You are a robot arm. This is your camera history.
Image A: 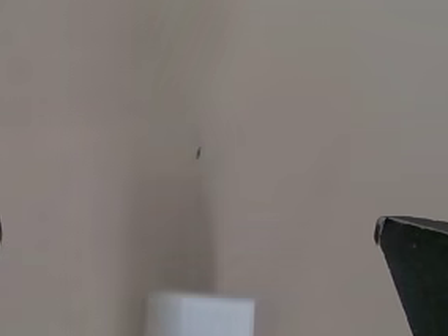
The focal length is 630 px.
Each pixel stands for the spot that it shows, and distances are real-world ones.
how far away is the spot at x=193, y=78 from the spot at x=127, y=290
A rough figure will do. I'd say 3 inches.
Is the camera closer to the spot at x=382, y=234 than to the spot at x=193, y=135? yes
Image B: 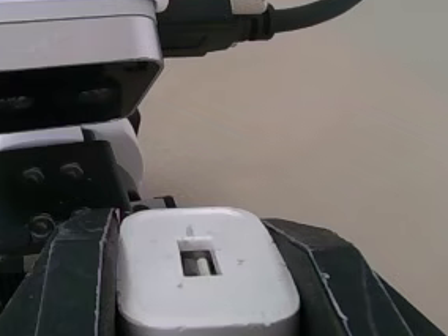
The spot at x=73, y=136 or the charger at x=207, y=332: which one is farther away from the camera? The spot at x=73, y=136, I'd say.
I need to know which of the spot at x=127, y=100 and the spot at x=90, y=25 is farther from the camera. It's the spot at x=127, y=100.
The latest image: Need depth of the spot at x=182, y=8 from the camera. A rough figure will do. It's about 6 inches away.
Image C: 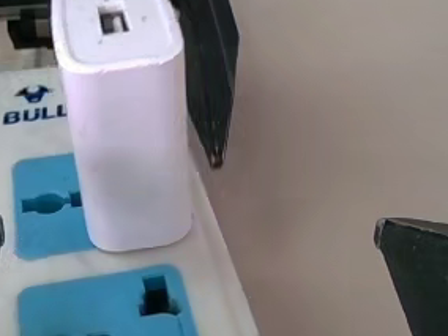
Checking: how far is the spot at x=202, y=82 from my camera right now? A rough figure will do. Roughly 7 inches.
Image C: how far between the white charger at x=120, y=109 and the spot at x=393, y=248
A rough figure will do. That's roughly 2 inches.
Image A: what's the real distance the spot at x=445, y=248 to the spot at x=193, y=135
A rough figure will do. 4 inches or so.
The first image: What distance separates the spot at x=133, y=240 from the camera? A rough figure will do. That's 7 inches.
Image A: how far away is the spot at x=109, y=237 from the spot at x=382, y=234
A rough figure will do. Close to 4 inches.
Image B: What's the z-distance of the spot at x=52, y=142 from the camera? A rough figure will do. Estimated at 6 inches.
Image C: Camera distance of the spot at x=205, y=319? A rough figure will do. Estimated at 5 inches.
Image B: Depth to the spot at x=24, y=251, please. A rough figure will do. About 5 inches from the camera.
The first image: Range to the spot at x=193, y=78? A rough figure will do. It's about 8 inches away.
